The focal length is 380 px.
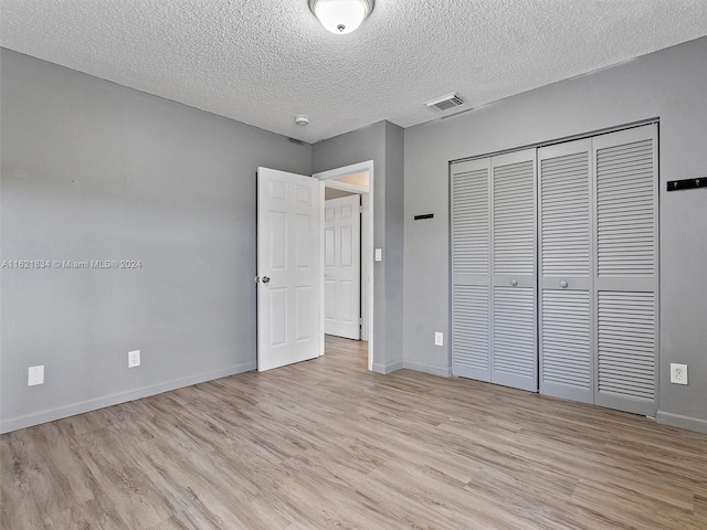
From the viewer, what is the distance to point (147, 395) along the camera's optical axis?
3.15 meters

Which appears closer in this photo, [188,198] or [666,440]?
[666,440]

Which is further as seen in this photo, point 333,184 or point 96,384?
point 333,184

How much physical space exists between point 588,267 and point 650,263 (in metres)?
0.38

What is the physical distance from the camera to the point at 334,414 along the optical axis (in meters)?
2.79

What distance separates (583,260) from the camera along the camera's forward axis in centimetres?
295

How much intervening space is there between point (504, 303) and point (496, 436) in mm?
1297

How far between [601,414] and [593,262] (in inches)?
43.4

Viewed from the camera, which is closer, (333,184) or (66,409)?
(66,409)

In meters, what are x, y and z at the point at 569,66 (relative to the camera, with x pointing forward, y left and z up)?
(2.78, -1.57, 1.44)

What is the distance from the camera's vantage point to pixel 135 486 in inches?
74.8

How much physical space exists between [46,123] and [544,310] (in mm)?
3993

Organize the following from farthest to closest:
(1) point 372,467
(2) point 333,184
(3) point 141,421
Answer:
1. (2) point 333,184
2. (3) point 141,421
3. (1) point 372,467

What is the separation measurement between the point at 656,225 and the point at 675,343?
0.79m

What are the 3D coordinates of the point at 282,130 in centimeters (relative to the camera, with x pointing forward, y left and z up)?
(409, 76, 143)

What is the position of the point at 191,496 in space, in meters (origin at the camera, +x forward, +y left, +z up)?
(1.82, 0.77, -1.10)

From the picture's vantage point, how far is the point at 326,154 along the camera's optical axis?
439 cm

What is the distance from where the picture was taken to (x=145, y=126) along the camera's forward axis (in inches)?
125

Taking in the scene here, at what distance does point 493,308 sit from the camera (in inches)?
136

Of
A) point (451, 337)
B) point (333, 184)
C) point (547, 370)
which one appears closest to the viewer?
point (547, 370)

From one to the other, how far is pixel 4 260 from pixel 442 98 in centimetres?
343

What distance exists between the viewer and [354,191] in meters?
4.90

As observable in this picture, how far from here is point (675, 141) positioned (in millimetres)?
2531
